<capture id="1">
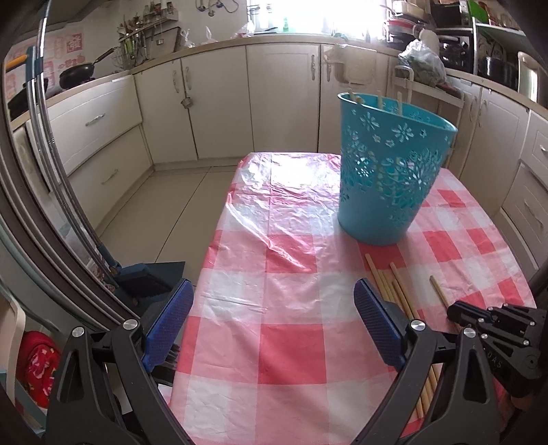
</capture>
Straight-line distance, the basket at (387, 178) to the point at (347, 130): 6 cm.
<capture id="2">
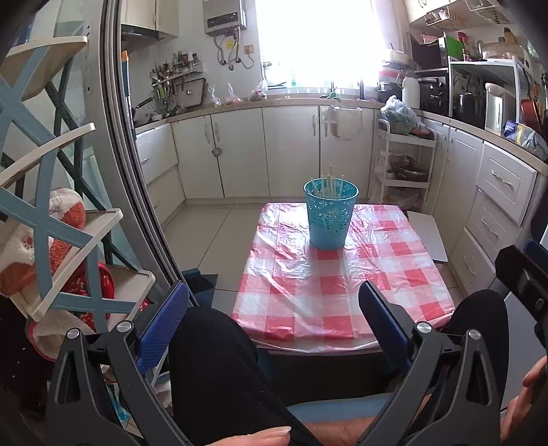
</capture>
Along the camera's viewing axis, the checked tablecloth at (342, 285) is 44 cm out.
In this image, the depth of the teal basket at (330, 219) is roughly 48 cm.
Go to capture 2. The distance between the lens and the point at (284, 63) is 150 cm.
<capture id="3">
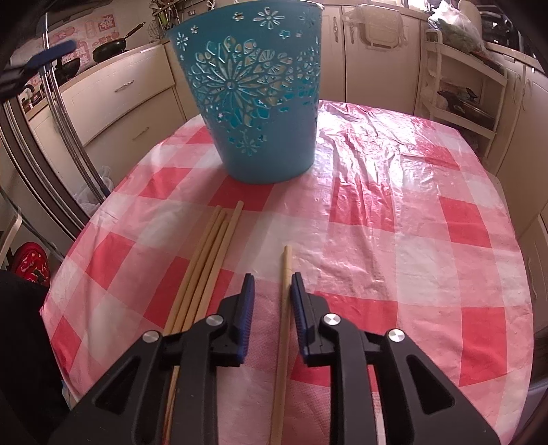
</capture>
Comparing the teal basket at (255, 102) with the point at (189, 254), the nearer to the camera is the teal basket at (255, 102).
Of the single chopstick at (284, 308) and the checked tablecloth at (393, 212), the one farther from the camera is the checked tablecloth.
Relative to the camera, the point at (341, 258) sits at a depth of 14 cm.
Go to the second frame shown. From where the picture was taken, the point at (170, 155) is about 141 cm away.
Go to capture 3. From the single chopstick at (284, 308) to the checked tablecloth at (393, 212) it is 12 cm.
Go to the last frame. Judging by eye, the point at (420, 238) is 14 cm from the camera.
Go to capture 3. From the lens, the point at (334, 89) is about 86 cm away.
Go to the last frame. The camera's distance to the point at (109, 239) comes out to 18 cm.
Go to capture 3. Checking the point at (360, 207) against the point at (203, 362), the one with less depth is the point at (203, 362).
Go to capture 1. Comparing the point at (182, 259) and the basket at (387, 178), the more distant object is the point at (182, 259).
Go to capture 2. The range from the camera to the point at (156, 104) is 158 cm.
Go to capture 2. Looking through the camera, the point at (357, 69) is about 133 cm away.
